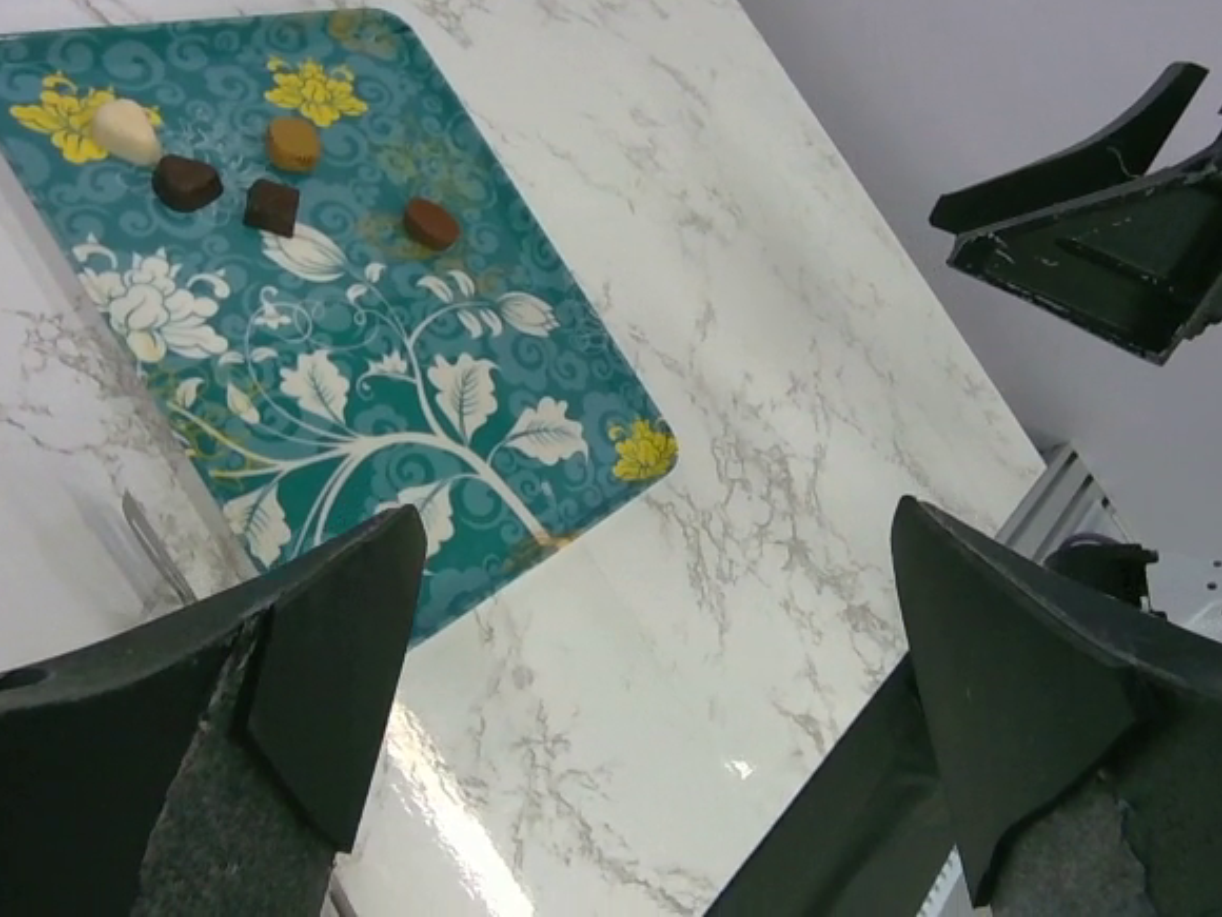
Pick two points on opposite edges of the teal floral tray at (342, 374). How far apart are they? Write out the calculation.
Real span ≈ 37.9 cm
Opposite edges: (162, 26), (514, 576)
Span in the image = √((514 - 162)² + (576 - 26)²) = 653 px
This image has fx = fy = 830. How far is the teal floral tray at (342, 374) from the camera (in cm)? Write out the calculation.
Depth = focal length · real span / span in the image = 830 · 37.9 / 653 = 48.2 cm
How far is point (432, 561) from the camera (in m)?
0.449
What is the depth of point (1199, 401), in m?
0.784
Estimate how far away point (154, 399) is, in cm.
40.3
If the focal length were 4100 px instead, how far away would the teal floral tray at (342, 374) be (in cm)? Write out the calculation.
Depth = focal length · real span / span in the image = 4100 · 37.9 / 653 = 238.0 cm
